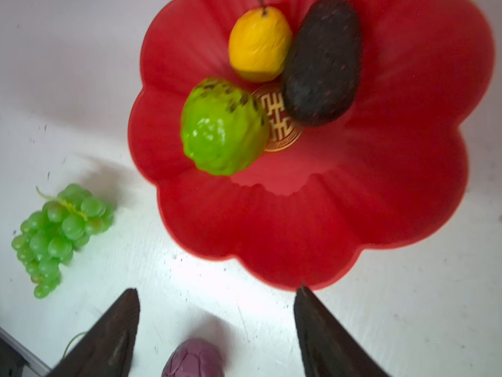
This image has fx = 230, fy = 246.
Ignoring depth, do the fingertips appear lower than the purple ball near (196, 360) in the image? no
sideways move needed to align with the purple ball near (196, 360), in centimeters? left: 1.7 centimeters
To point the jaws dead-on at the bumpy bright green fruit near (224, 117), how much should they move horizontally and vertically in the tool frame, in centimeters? right: 0.6 centimeters, then up: 4.2 centimeters
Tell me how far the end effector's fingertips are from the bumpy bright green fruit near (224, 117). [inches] 4.2 inches
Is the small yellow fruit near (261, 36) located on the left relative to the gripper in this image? no
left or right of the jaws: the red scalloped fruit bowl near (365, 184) right
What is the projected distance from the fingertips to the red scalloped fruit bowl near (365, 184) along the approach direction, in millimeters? 91 millimeters
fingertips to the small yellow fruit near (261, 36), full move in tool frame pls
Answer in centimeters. right: 3.5 centimeters, then up: 9.0 centimeters, then forward: 13.8 centimeters
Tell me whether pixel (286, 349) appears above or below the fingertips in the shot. below
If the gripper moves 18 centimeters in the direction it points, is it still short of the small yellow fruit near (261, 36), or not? no
